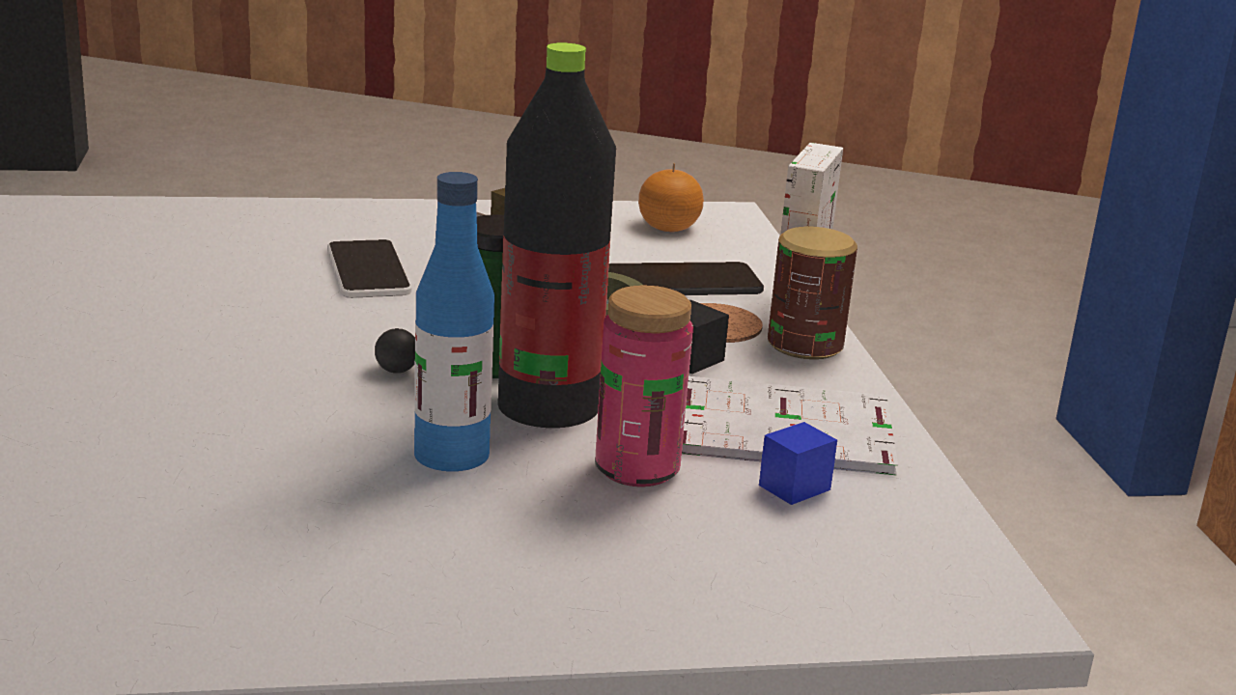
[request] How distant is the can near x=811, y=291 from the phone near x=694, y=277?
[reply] ~0.21 m
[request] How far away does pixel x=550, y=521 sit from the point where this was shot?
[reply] 1.11 m or so.
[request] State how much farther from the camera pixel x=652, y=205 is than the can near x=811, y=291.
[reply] That's about 0.30 m.
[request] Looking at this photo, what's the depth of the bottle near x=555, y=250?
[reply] It's about 1.19 m away.
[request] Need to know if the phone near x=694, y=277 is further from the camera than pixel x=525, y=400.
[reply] yes
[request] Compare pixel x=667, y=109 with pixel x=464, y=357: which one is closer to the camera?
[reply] Pixel x=464, y=357, I think.
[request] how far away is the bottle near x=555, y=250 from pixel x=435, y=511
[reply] Looks like 0.23 m.
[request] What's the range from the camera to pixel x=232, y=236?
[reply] The depth is 1.62 m.
